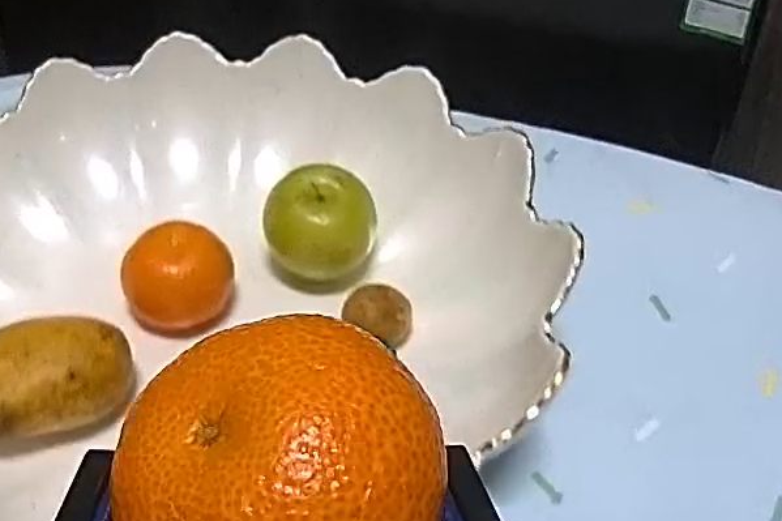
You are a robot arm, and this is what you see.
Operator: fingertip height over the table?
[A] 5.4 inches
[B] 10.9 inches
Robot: A
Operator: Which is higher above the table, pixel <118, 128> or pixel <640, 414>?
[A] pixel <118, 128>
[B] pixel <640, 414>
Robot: A
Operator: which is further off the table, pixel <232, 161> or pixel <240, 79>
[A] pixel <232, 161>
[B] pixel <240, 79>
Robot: B
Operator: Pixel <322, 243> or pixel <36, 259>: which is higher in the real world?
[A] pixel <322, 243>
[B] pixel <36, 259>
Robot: A
